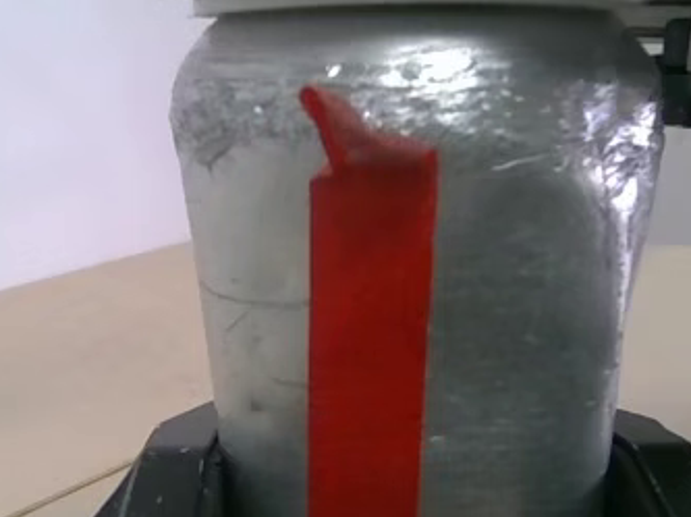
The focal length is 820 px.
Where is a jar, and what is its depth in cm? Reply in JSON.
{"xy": [413, 401], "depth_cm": 6.6}
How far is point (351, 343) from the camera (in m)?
0.065
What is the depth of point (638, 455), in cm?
7.7
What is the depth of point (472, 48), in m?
0.060
